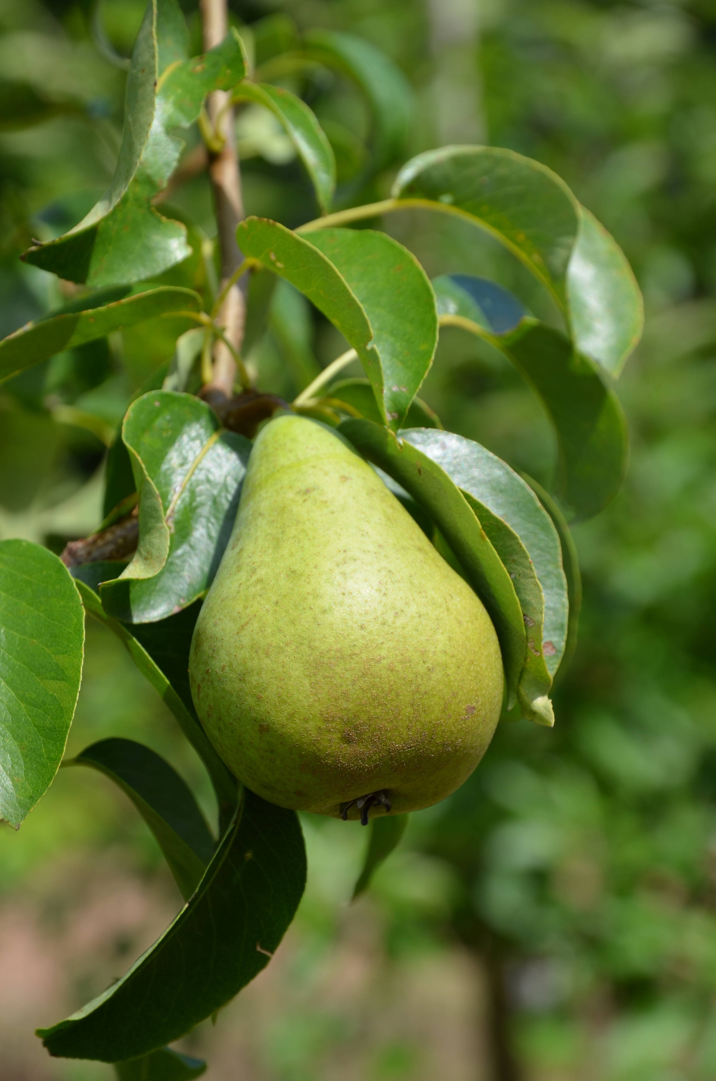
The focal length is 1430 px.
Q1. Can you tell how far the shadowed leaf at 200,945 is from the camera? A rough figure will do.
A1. 322 millimetres

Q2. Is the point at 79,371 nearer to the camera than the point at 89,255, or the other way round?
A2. the point at 89,255

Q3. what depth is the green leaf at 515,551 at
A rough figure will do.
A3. 312 millimetres

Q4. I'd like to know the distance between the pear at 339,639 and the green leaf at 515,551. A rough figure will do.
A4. 46 millimetres

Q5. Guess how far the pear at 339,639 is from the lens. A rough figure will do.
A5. 293 millimetres

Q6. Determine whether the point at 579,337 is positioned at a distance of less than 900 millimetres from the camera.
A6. yes

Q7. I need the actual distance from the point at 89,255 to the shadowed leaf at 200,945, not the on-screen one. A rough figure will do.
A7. 159 millimetres

